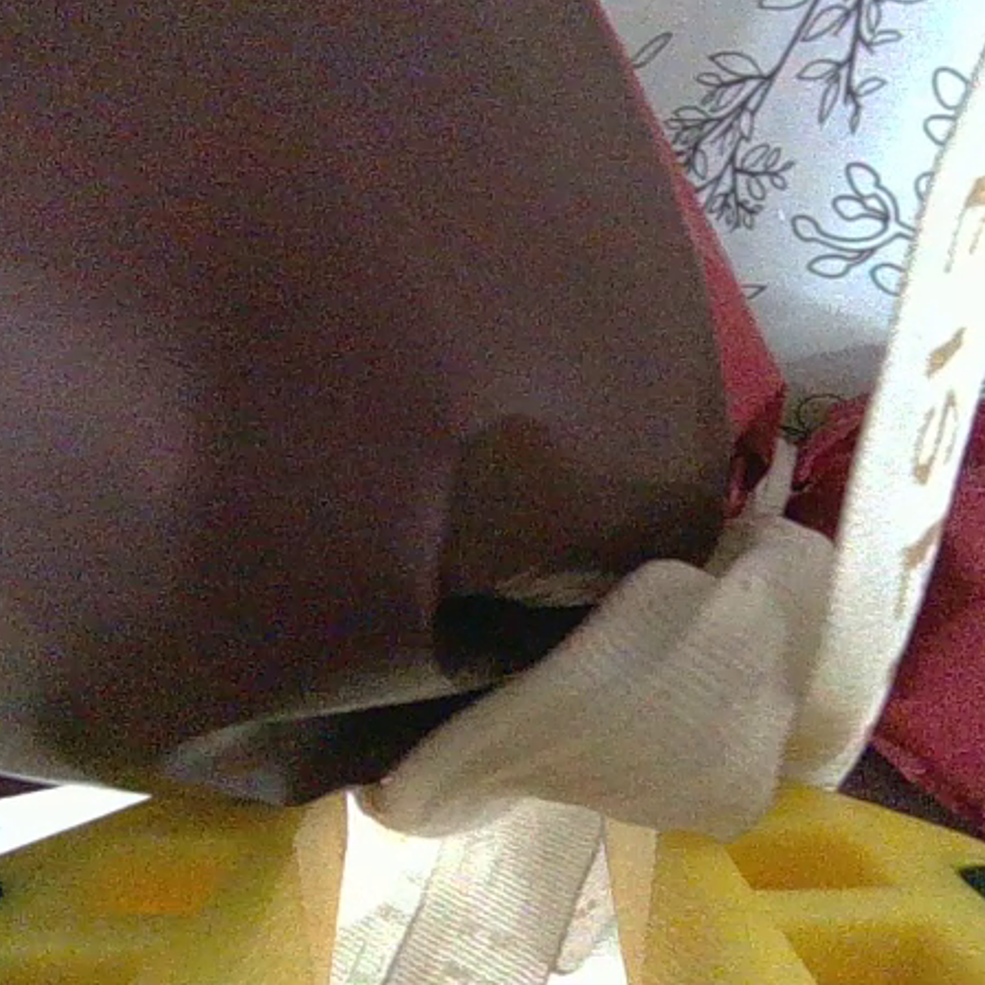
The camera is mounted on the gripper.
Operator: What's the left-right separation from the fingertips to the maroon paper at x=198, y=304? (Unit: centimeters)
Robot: 1.7 cm left
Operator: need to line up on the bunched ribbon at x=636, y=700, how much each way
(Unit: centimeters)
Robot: 1.2 cm right, then 2.7 cm up
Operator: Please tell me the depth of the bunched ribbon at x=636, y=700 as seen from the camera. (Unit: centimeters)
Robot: 6.6 cm
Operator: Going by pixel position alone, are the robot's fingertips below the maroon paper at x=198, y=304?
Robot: yes
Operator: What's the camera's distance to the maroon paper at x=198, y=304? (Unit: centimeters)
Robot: 5.0 cm
